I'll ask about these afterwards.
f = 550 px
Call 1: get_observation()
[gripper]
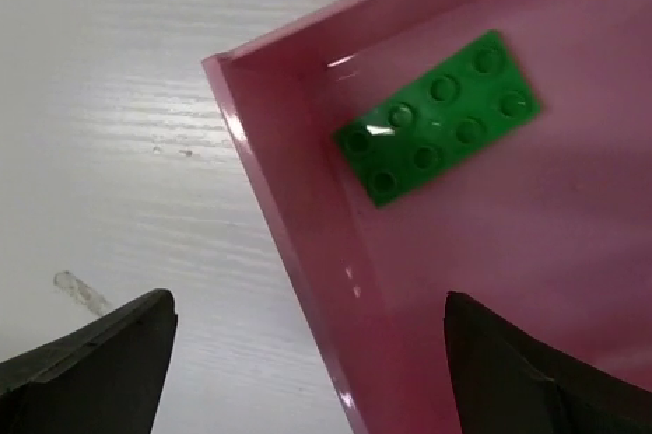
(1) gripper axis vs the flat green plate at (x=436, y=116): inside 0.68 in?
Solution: no
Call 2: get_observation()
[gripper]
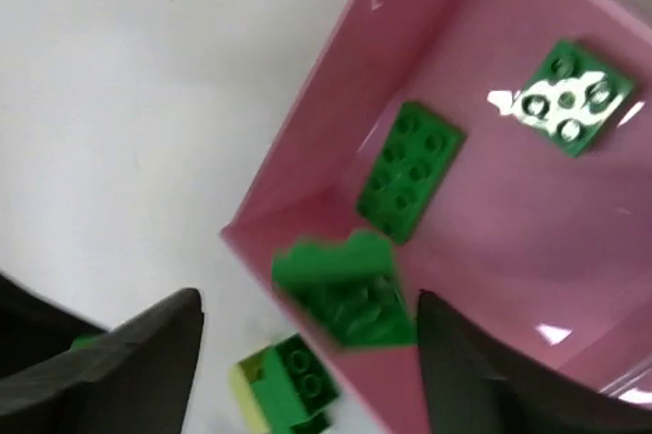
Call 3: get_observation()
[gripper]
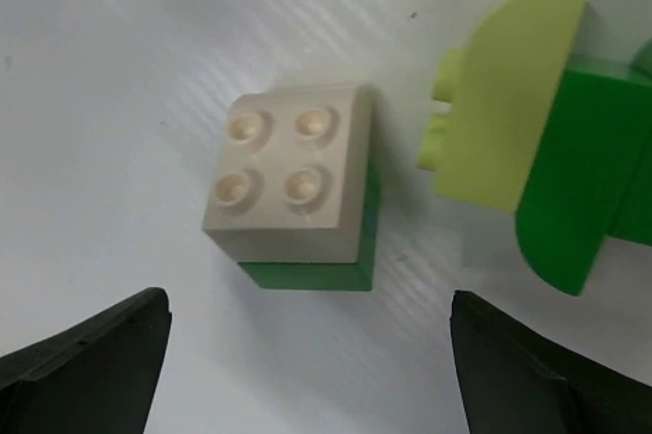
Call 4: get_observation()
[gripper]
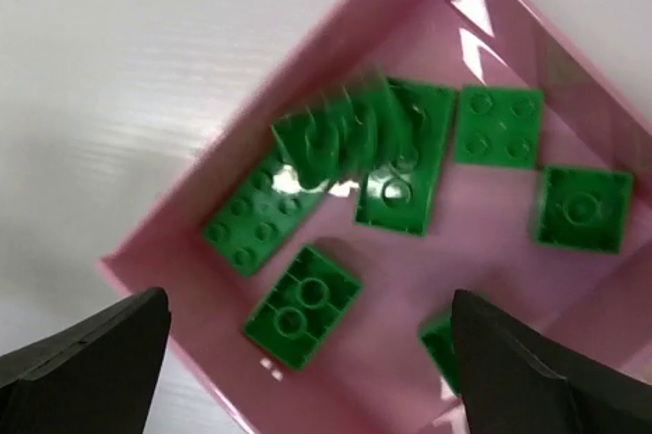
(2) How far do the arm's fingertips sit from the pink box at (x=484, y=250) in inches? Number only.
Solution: 4.7
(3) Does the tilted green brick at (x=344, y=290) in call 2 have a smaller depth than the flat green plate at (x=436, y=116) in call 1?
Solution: yes
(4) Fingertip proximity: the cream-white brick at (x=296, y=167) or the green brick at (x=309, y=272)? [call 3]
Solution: green brick
